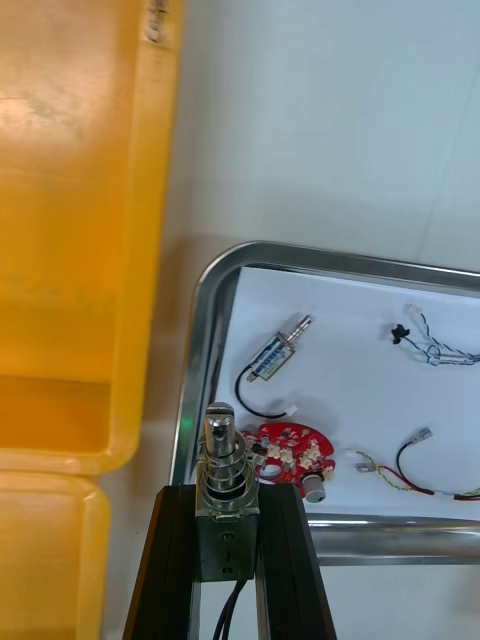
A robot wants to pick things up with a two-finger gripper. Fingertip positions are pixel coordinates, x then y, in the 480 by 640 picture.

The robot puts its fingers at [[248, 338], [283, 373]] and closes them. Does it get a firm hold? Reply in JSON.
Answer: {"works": true}

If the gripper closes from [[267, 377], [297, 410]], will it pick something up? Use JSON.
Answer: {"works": false, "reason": "misses"}

